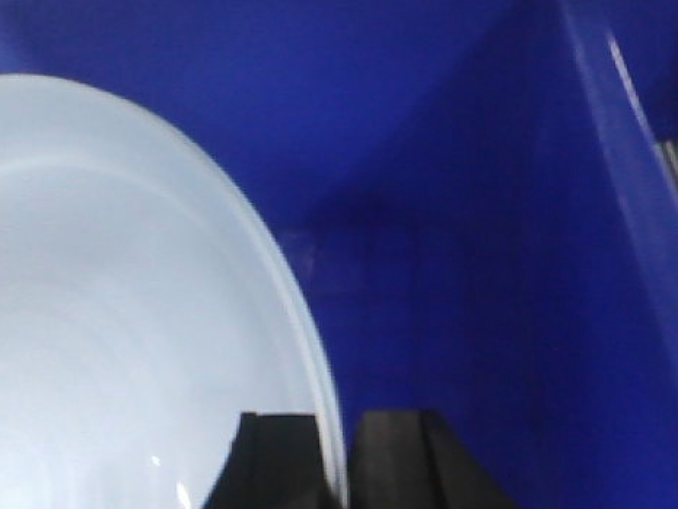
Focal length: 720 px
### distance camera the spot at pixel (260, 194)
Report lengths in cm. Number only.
48.7

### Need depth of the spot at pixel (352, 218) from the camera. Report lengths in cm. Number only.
49.4

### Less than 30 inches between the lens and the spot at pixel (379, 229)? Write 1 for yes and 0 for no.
1

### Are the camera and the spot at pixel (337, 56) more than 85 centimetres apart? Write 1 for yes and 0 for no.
0

